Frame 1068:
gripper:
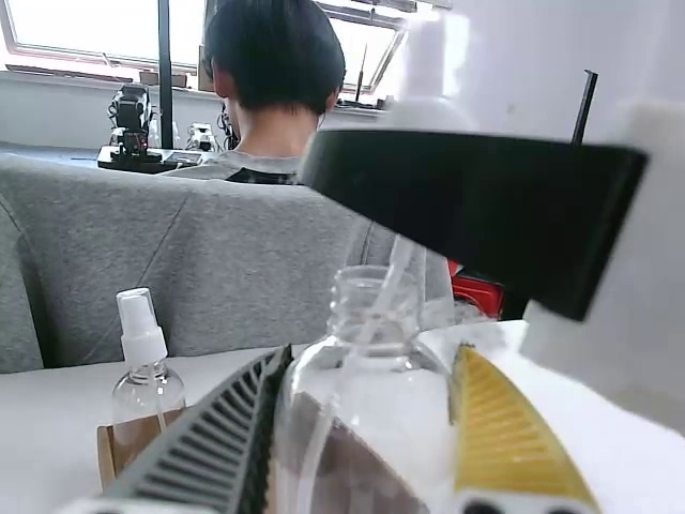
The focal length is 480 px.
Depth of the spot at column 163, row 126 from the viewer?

1.347 metres.

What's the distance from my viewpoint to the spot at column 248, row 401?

0.100 metres.

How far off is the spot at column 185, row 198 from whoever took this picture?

0.456 metres.

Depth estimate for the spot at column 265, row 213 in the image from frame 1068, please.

0.481 metres.

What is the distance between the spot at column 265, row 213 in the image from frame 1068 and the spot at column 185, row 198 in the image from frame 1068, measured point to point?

0.077 metres.

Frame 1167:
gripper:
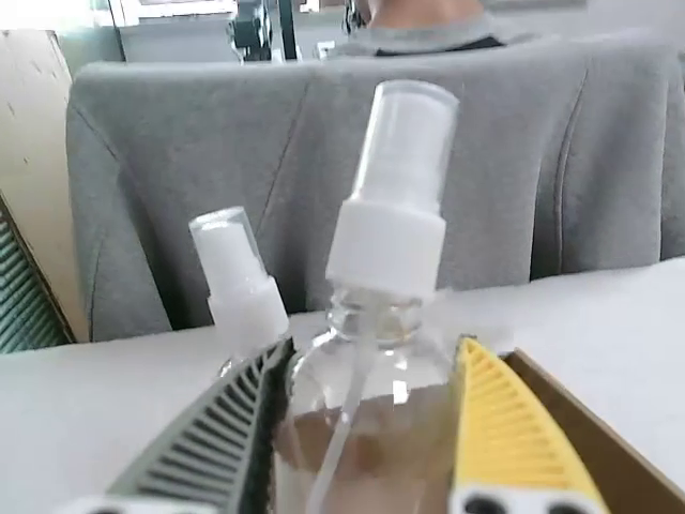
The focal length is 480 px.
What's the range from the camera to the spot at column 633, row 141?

0.388 metres.

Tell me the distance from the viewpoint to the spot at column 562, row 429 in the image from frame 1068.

0.440 metres.

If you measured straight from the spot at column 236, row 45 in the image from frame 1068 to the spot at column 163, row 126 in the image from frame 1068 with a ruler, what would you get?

0.836 metres.

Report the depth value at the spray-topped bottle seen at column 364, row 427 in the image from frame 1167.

0.102 metres.

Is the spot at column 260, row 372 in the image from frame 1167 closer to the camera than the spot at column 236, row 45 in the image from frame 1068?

Yep.

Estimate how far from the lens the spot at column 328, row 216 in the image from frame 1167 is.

0.350 metres.

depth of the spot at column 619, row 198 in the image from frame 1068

0.074 metres.

